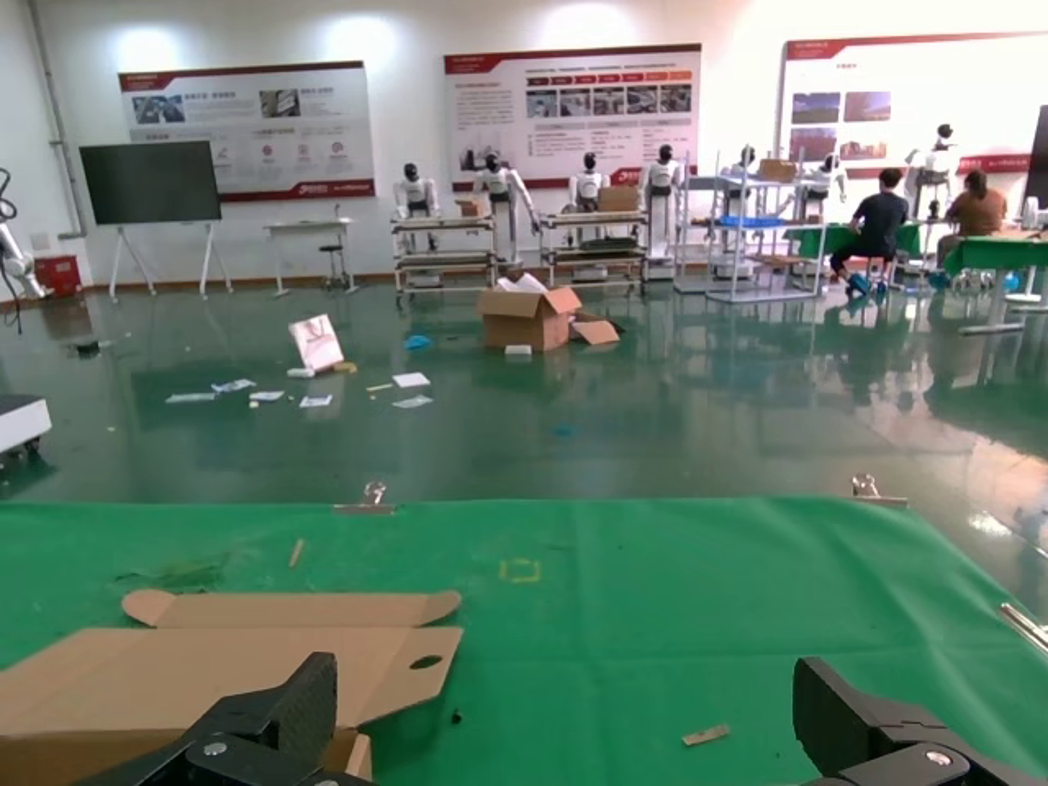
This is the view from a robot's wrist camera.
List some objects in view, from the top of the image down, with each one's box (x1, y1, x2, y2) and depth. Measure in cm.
- wall poster board: [778, 33, 1048, 177]; 633.2 cm
- wall poster board: [445, 44, 701, 190]; 674.6 cm
- wall poster board: [120, 62, 375, 201]; 677.4 cm
- white humanoid robot: [904, 124, 960, 219]; 606.2 cm
- black display screen: [80, 141, 221, 226]; 676.0 cm
- white humanoid robot: [640, 144, 683, 262]; 679.1 cm
- white humanoid robot: [473, 152, 539, 265]; 695.6 cm
- white humanoid robot: [567, 152, 609, 246]; 689.3 cm
- white humanoid robot: [395, 162, 440, 252]; 700.3 cm
- white standing desk: [265, 218, 357, 298]; 706.6 cm
- red box: [34, 255, 82, 298]; 660.5 cm
- open brown cardboard box: [478, 287, 581, 352]; 437.2 cm
- white paper bag: [290, 314, 344, 372]; 404.9 cm
- metal binder clip: [334, 481, 396, 514]; 80.4 cm
- open brown cardboard box: [0, 590, 462, 786]; 42.4 cm

